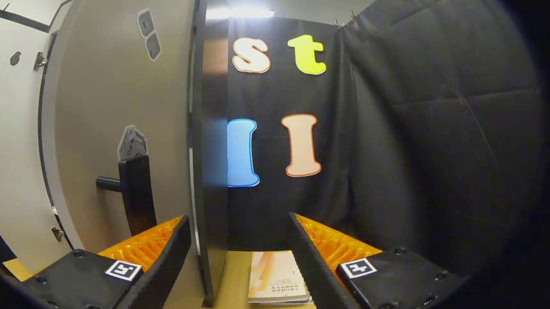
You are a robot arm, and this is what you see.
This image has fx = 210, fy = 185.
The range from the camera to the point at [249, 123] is 79.4 centimetres.
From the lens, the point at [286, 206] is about 93.7 centimetres away.
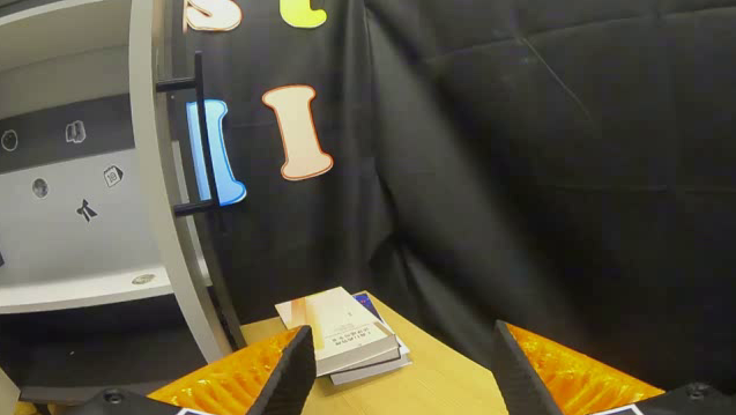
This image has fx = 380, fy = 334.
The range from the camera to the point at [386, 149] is 114.4 centimetres.
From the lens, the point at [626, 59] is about 49.6 centimetres away.
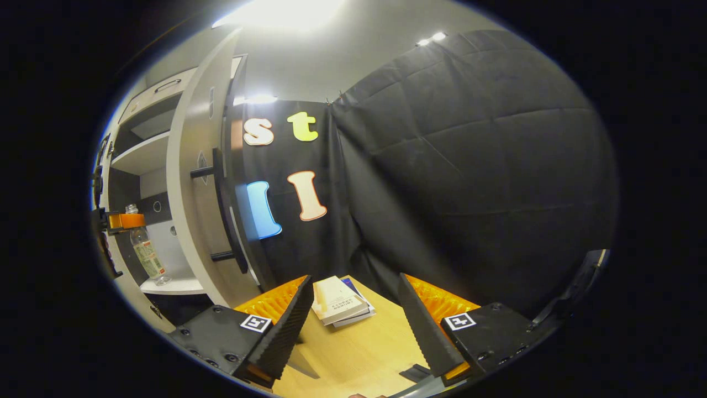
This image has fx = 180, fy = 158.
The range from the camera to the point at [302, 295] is 11.6 centimetres.
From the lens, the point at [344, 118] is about 105.2 centimetres away.
